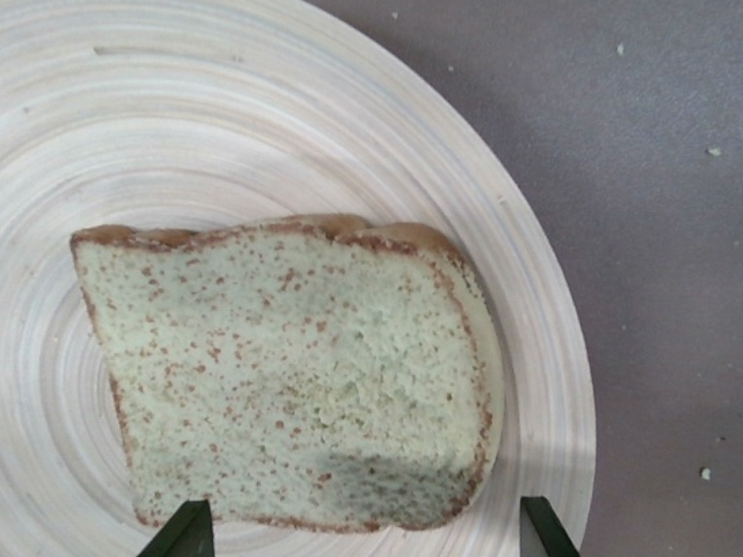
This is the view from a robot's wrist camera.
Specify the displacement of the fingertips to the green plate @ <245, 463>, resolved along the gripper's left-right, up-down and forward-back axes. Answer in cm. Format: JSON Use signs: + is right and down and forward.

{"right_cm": null, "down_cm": null, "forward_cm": null}

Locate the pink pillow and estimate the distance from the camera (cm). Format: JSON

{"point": null, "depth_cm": null}

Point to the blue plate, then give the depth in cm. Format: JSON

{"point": null, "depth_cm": null}

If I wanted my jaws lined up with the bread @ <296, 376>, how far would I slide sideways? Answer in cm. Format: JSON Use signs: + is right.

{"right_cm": -2.3}

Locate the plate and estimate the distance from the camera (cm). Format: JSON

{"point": [235, 110], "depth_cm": 16.4}

